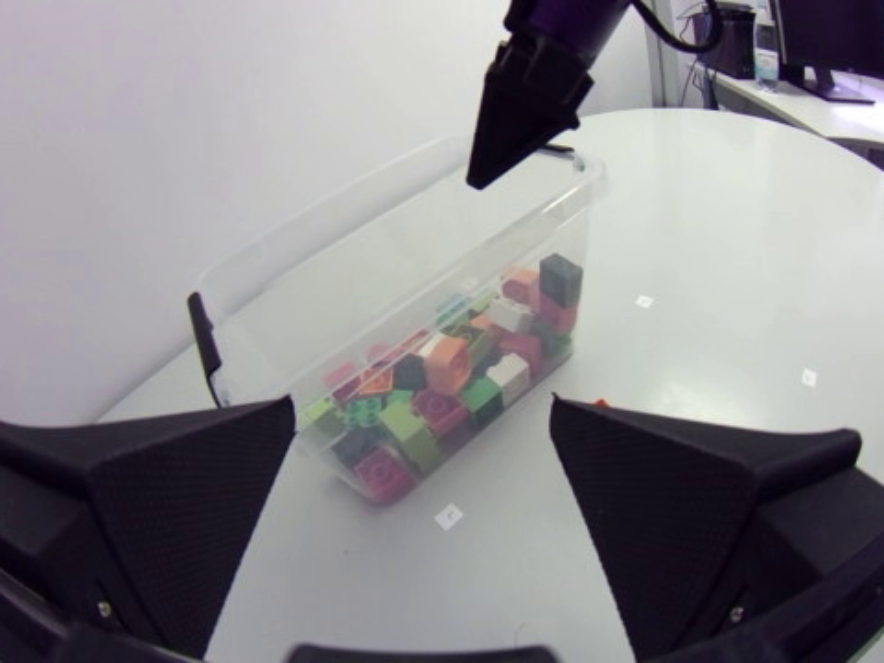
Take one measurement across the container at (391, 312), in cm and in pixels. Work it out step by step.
True size ≈ 23.2 cm
Edge pixels: (349, 187), (493, 420)
Apparent size = √((493 - 349)² + (420 - 187)²) = 274 px
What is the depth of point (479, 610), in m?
0.220
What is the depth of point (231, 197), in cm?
54.6
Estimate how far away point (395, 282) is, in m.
0.400
